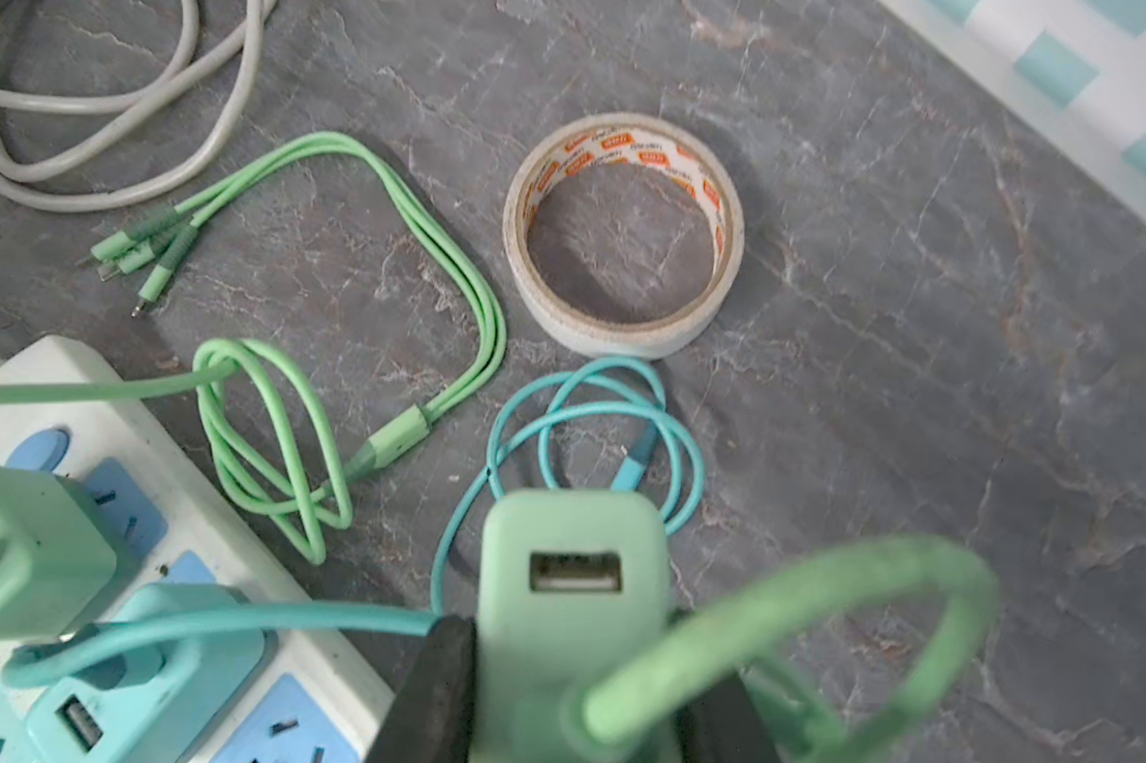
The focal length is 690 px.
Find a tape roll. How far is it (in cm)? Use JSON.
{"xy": [636, 139], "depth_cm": 28.3}
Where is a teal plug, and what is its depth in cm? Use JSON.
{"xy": [119, 721], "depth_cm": 16.4}
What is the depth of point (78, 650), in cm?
16.6
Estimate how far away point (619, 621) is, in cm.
8.5
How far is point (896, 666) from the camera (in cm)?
23.1
